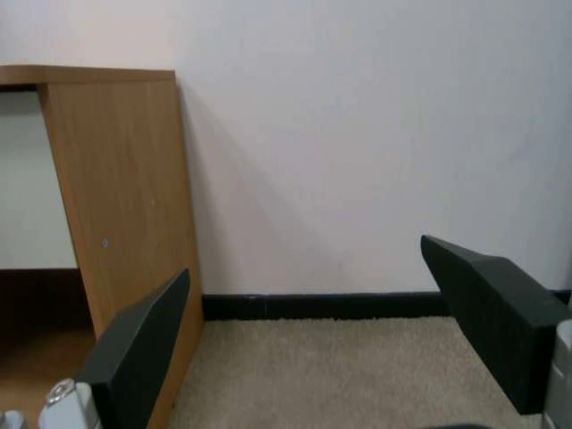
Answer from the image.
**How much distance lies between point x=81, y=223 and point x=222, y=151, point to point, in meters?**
0.324m

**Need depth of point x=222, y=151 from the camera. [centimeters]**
62.1cm

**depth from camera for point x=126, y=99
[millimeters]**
426mm

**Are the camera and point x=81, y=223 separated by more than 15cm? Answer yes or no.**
yes

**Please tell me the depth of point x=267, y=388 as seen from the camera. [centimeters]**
58.0cm

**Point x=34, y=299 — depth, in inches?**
25.7in

